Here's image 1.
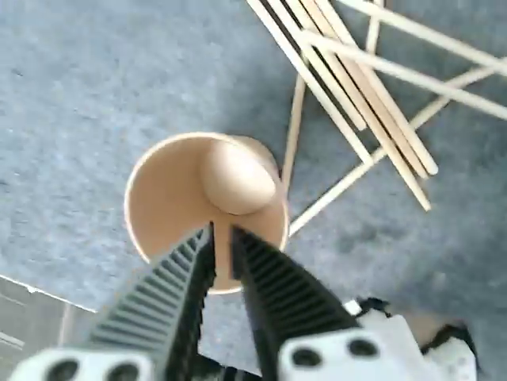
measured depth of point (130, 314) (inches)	3.5
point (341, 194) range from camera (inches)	8.7
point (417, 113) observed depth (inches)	8.0
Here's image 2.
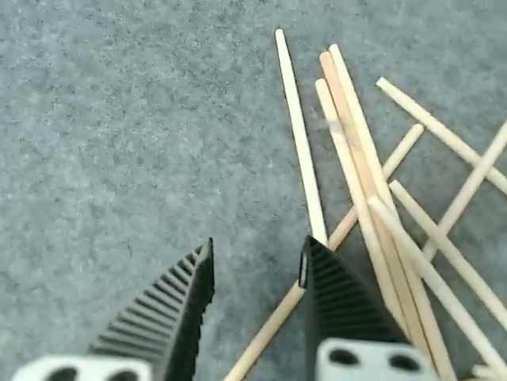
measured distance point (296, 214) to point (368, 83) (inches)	3.2
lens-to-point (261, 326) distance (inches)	6.6
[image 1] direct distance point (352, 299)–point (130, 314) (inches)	7.7
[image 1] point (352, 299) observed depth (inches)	9.8
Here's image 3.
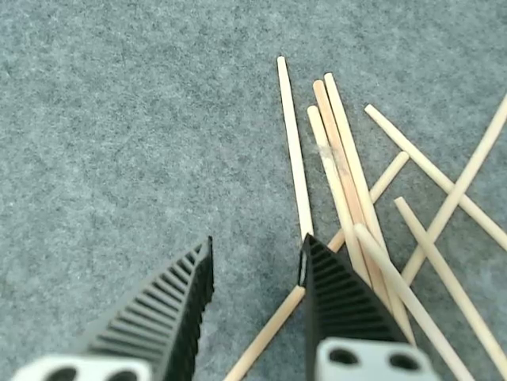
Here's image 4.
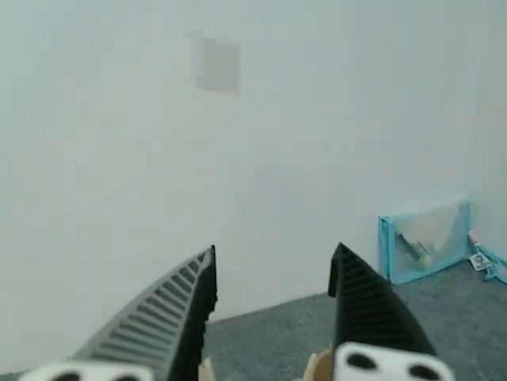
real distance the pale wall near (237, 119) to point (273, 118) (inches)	2.0
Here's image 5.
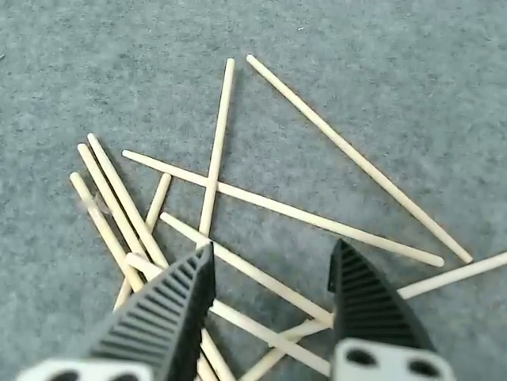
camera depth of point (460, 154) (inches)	7.0
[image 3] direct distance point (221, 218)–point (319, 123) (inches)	2.8
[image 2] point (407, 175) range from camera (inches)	7.0
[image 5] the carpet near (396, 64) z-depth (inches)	7.3
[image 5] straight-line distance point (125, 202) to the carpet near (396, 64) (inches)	5.9
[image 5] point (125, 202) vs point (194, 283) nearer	point (194, 283)
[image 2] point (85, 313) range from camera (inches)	6.5
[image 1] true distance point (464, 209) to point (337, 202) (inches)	3.0
